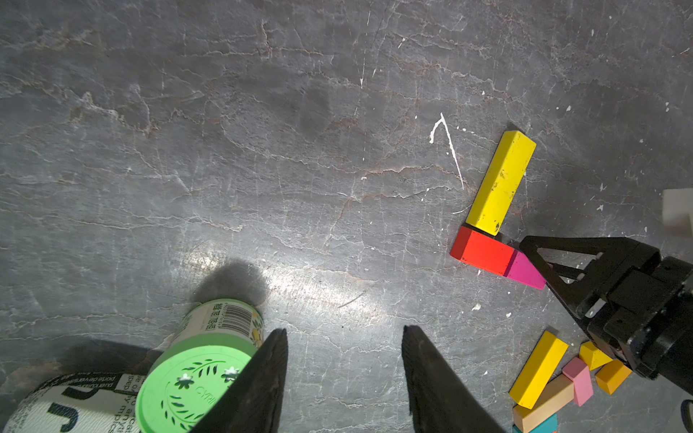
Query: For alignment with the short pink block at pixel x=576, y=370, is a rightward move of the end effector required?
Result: Yes.
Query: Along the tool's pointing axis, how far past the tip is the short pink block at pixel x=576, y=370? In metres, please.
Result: About 0.134 metres.
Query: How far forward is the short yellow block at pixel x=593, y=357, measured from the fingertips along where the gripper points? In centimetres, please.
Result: About 14.2 centimetres.
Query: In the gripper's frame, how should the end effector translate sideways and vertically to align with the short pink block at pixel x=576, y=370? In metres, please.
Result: 0.309 metres right, 0.240 metres down.
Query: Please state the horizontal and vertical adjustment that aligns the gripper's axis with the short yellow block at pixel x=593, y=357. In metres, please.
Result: 0.331 metres right, 0.225 metres down.
